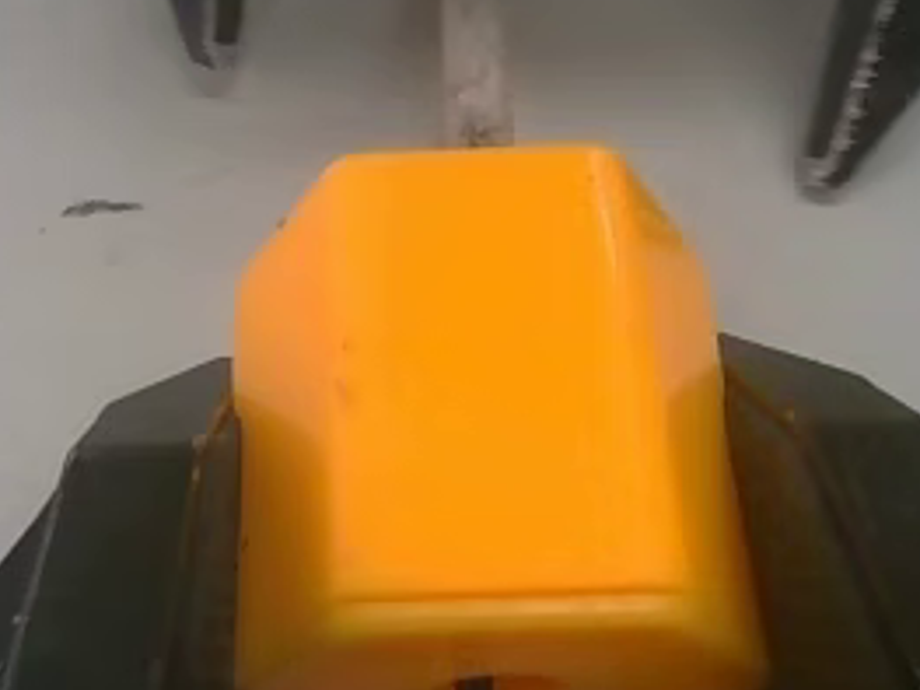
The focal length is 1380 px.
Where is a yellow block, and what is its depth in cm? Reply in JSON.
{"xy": [491, 492], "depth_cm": 7.4}
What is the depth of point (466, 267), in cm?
8.2
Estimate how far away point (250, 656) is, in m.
0.08
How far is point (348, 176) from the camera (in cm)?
8.6
